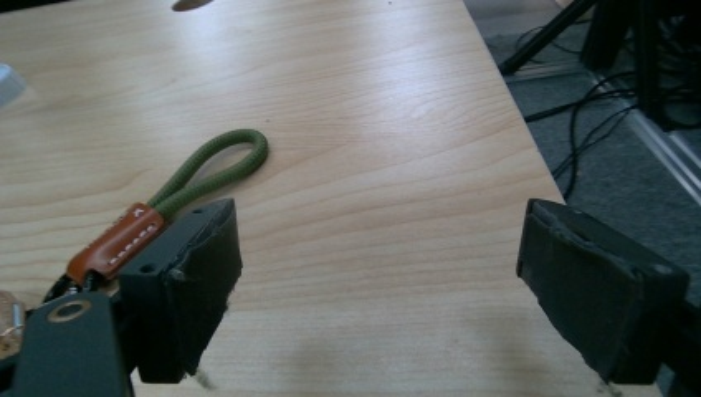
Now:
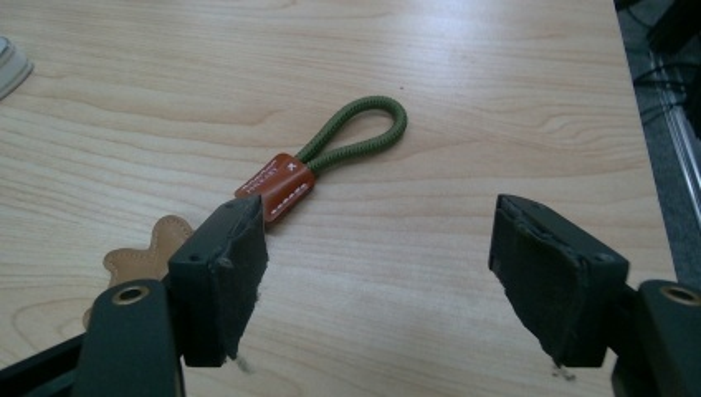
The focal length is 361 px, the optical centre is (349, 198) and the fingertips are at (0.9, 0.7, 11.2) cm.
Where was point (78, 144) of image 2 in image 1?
out of view
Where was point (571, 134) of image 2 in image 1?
[438, 115]
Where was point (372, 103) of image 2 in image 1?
[230, 138]
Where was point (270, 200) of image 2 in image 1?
[110, 249]
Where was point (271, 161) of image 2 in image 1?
[123, 213]
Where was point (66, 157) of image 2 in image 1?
out of view
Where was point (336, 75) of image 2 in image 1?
[204, 126]
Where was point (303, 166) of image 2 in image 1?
[150, 209]
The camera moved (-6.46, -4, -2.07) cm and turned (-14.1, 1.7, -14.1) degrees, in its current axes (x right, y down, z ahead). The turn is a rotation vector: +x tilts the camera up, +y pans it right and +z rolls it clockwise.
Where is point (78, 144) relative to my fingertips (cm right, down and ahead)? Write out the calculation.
Same point in image 1: out of view, so can't triangulate
Estimated depth ≈ 19.1 cm
Right of the camera ≈ -14.5 cm
Down from the camera ≈ -2.9 cm
From the fingertips = (right, down, depth) - fingertips = (-14.5, -2.9, 19.1) - (0.9, 0.7, 11.2) = (-15.4, -3.6, 7.9) cm
If I closed now, would that point be between the fingertips? no
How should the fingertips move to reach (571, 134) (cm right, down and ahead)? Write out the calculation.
Same point in image 1: (438, 115)
Lens distortion: small
With the camera's turn undone = (438, 115) rotated by (14.1, -1.7, 14.1) degrees = (464, 42)
Parallax in x = 464 - 571 = -107 px
Pixels from centre = 464 - 349 = 115 px
Depth = (focal length × move right - pixels from centre × move ahead) / parallax = (361 × (-6.46) - 115 × (-2.07)) / (-107) = (-2332.06 - (-238.05)) / (-107) = -2094.01 / (-107) = 19.6 cm
Right of the camera = (x - centre x) × depth / focal length = (571 - 349) × 19.6 / 361 = 12.1 cm
Down from the camera = (y - centre y) × depth / focal length = (134 - 198) × 19.6 / 361 = -3.5 cm
From the fingertips = (right, down, depth) - fingertips = (12.1, -3.5, 19.6) - (0.9, 0.7, 11.2) = (11.2, -4.2, 8.4) cm
If I closed now, would that point be between the fingertips? no
